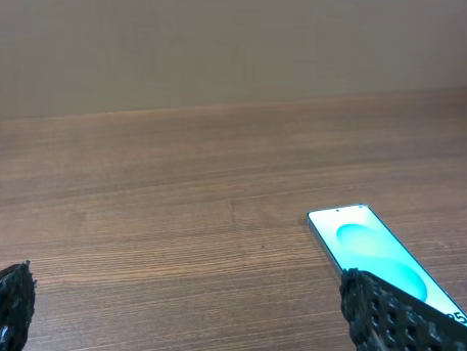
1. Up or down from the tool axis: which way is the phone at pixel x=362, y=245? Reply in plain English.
For pointing at the phone at pixel x=362, y=245, the required vertical shift in gripper coordinates is down.
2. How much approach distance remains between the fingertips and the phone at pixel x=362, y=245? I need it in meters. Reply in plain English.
Counting only the direction the gripper points, the phone at pixel x=362, y=245 is ahead of the jaw tips by 0.171 m.
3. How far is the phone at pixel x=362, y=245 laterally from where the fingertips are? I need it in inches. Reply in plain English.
The left/right gap between the gripper fingers and the phone at pixel x=362, y=245 measures 6.1 in to the right.
